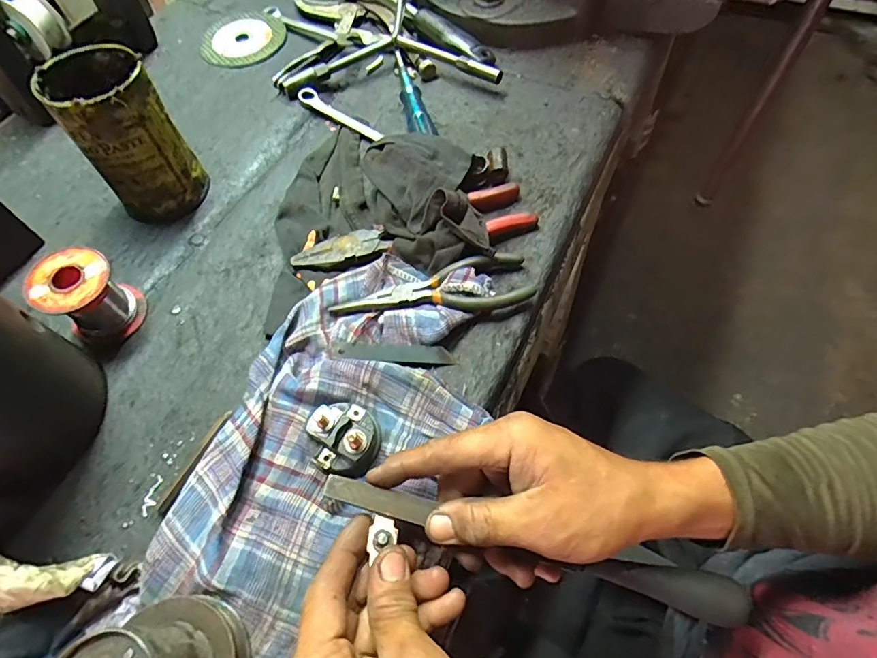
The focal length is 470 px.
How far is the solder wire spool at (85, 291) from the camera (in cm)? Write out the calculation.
Edge pixels: (39, 261), (139, 328)
True size parallel to the image plane: about 8.8 cm
Apparent size = sqrt((139 - 39)^2 + (328 - 261)^2) = 120 px
Depth = focal length * true size / apparent size = 470 * 8.8 / 120 = 34.5 cm
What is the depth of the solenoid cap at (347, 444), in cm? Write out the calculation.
Edge pixels: (344, 402), (344, 476)
True size parallel to the image plane: about 4.8 cm
Apparent size = 476 - 402 = 74 px
Depth = focal length * true size / apparent size = 470 * 4.8 / 74 = 30.5 cm
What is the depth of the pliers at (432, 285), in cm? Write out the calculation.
Edge pixels: (331, 306), (519, 268)
True size parallel to the image plane: about 14.7 cm
Apparent size = sqrt((519 - 331)^2 + (306 - 268)^2) = 192 px
Depth = focal length * true size / apparent size = 470 * 14.7 / 192 = 36.0 cm
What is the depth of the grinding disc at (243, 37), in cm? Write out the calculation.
Edge pixels: (199, 52), (286, 28)
True size parallel to the image plane: about 10.5 cm
Apparent size = sqrt((286 - 199)^2 + (52 - 28)^2) = 90 px
Depth = focal length * true size / apparent size = 470 * 10.5 / 90 = 54.8 cm
